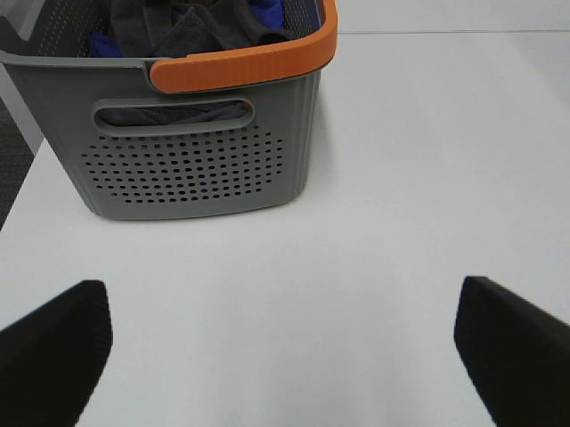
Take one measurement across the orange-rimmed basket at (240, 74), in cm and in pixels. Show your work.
Actual span ≈ 22.1 cm
Edge pixels: (30, 109), (313, 109)
Span in pixels = 313 - 30 = 283 px
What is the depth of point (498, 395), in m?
0.10
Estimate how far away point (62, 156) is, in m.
0.37
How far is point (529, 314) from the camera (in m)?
0.10
